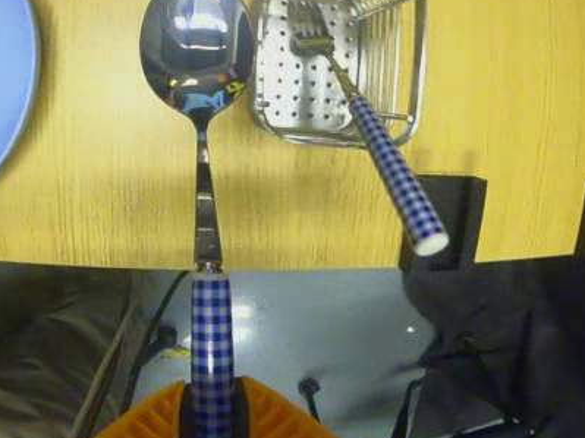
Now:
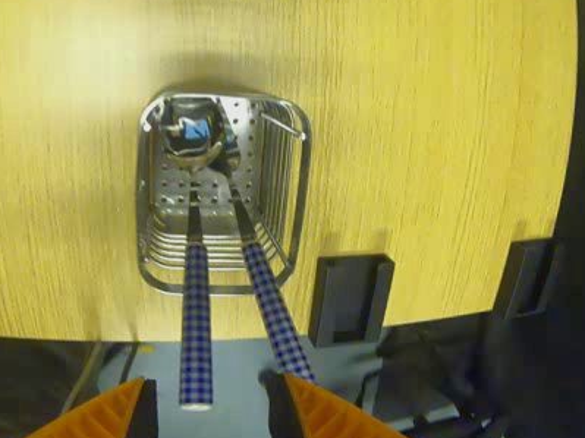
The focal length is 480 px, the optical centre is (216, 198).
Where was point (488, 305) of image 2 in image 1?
[570, 247]
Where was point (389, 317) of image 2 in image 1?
[479, 250]
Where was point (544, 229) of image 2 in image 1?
out of view
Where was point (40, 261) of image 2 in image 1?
[119, 172]
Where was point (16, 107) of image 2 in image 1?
[113, 12]
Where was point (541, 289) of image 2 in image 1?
out of view
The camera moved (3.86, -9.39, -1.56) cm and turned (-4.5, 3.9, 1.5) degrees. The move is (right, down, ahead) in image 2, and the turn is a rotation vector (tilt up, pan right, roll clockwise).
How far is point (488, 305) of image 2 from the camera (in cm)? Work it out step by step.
Match in image 1: (570, 247)
Lens distortion: too large to triangulate
Estimated depth ≈ 37.3 cm
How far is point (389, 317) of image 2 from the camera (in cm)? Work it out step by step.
Match in image 1: (479, 250)
Lens distortion: too large to triangulate
Estimated depth ≈ 36.4 cm
